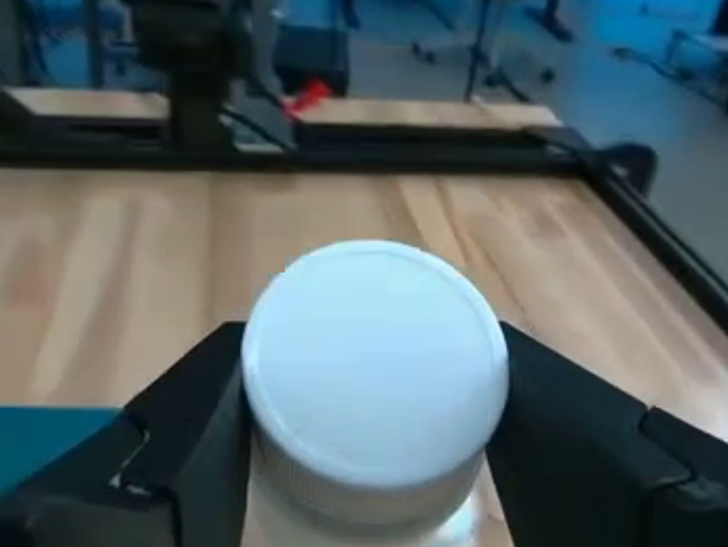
Compute the depth of the surface at [102, 81] in camera coordinates. Give it in inches.
Answer:
The surface at [102, 81] sits about 104.2 inches away.
Estimate, in the real 3D scene, the distance from the surface at [131, 455] to the surface at [397, 157]. Give it in inches.
Answer:
I get 23.0 inches.
camera to the surface at [676, 108] distance pls
Give it in inches.
Answer:
137.3 inches.
